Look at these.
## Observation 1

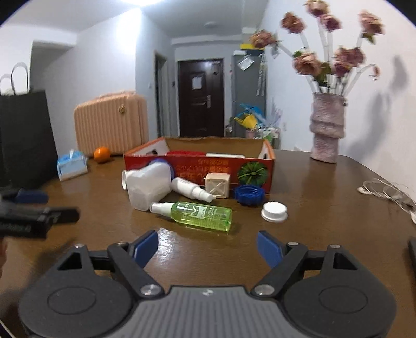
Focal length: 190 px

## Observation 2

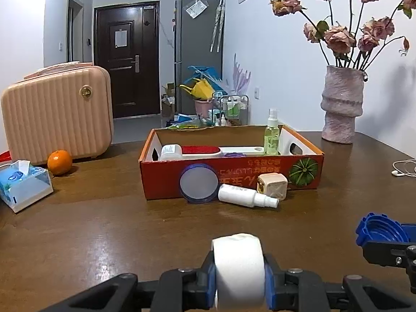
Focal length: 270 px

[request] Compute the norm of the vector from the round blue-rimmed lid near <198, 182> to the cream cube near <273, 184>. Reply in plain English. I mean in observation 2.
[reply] The distance is about 12.1 cm.
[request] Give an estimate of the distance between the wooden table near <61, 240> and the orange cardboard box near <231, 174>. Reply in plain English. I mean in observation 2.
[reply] Around 29.6 cm.
